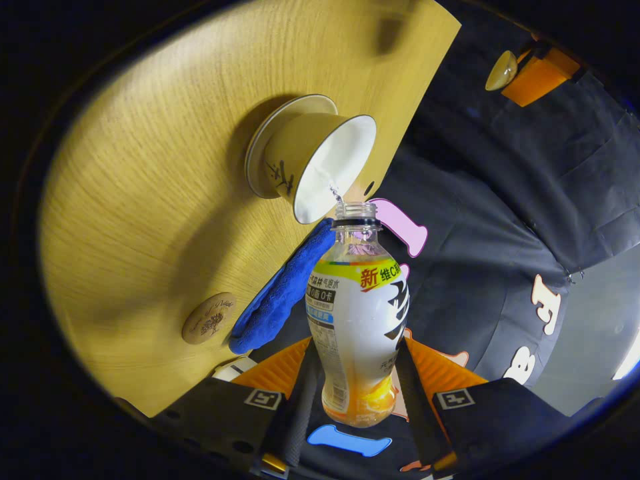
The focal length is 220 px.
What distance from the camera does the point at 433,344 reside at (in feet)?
1.731

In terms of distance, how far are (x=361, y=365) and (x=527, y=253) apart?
3.241 feet

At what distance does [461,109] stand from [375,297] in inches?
39.93

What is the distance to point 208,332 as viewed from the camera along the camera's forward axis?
7.76 inches

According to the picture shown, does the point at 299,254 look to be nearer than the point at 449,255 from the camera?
Yes

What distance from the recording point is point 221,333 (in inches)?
9.80

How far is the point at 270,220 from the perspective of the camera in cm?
21.4

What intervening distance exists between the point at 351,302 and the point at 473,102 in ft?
3.356

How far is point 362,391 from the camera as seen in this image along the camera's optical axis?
0.094 m

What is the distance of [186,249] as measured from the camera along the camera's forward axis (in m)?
0.125

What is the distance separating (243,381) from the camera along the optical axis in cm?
7.8

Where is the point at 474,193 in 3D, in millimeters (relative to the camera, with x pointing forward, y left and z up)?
(654, -592, 217)

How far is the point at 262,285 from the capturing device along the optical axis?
0.308 metres

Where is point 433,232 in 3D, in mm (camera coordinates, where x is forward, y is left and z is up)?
(694, -411, 34)

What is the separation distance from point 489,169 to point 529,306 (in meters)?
0.718

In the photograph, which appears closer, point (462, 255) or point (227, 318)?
point (227, 318)

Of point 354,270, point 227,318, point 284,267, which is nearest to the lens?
point 354,270

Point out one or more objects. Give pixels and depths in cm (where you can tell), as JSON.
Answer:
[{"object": "water bottle", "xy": [355, 313]}, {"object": "round wooden coaster", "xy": [209, 317], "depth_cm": 19.0}]
